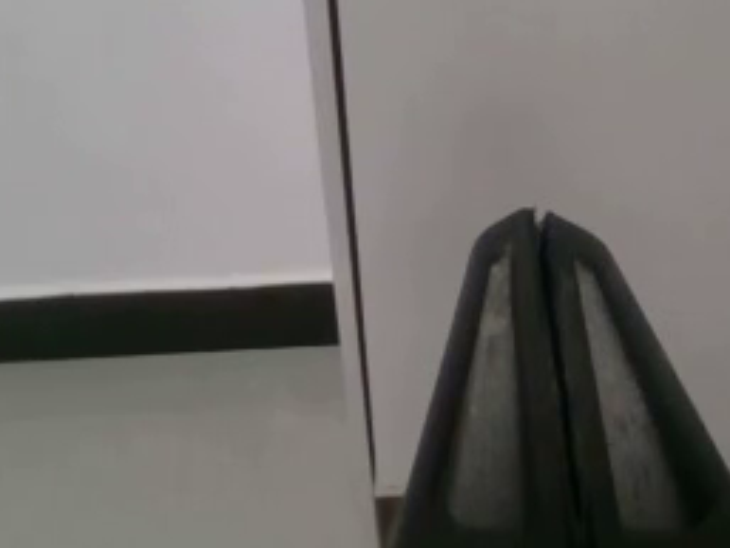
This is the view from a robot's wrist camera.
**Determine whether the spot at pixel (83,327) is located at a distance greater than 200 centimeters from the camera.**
No.

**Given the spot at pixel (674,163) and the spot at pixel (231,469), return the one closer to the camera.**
The spot at pixel (674,163).

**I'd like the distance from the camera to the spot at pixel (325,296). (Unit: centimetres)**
Around 80.4 centimeters.

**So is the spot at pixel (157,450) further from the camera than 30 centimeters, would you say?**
Yes.

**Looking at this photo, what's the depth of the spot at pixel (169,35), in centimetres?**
Around 65.6 centimeters.

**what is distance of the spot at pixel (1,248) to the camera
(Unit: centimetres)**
Around 77.6 centimeters.

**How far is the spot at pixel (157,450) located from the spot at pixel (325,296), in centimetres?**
Around 18.3 centimeters.

